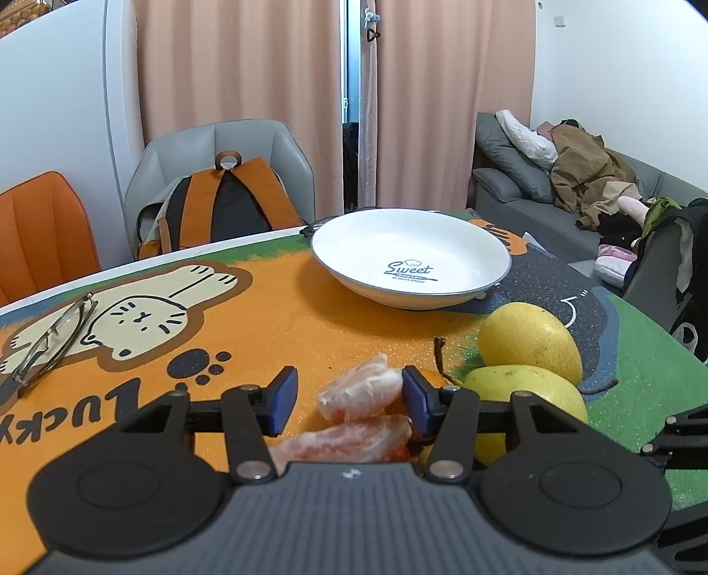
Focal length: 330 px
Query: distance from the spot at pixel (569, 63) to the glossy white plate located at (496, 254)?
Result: Estimated: 8.5 ft.
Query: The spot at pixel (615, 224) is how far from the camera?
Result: 4.1 ft.
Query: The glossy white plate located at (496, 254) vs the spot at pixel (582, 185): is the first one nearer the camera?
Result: yes
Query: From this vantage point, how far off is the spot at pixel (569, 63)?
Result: Depth: 5.2 ft.
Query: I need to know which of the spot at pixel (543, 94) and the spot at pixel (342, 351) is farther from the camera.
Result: The spot at pixel (543, 94) is the more distant one.
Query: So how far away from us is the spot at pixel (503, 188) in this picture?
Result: Roughly 5.8 ft.
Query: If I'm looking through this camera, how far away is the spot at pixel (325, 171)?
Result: It's about 5.0 ft away.
